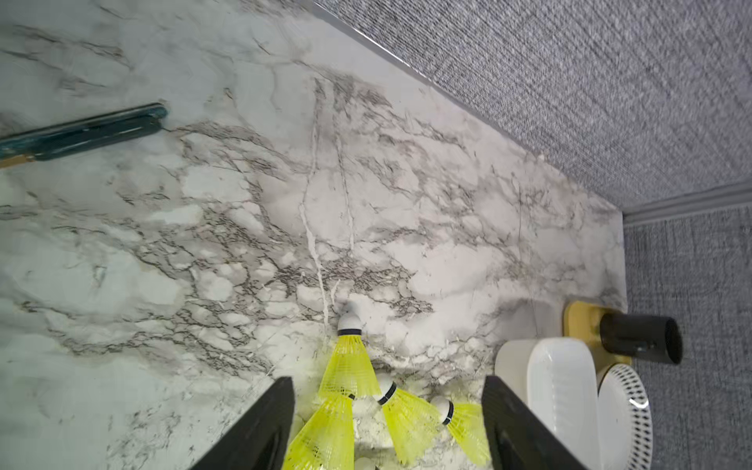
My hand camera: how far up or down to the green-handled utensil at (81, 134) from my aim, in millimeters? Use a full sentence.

In tool coordinates, the vertical delta from the gripper's pointing axis to the green-handled utensil at (81, 134) is 64 millimeters up.

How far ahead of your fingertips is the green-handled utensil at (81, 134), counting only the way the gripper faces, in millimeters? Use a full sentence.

Only counting the approach direction, the green-handled utensil at (81, 134) is forward of the fingertip plane by 161 millimeters.

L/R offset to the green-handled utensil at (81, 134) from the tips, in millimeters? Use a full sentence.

The lateral shift required before the jaws line up with the green-handled utensil at (81, 134) is 241 millimeters to the left.

